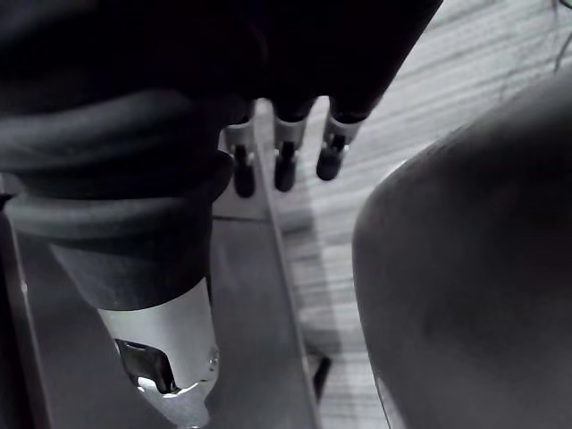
the point at (272, 244) depth from viewpoint: 16 inches
the point at (474, 210) camera distance: 4 inches
Euclidean distance the point at (509, 125) to the point at (501, 54): 20 inches
the point at (433, 400) vs the point at (501, 54) farther: the point at (501, 54)
range to the point at (181, 319): 3 inches
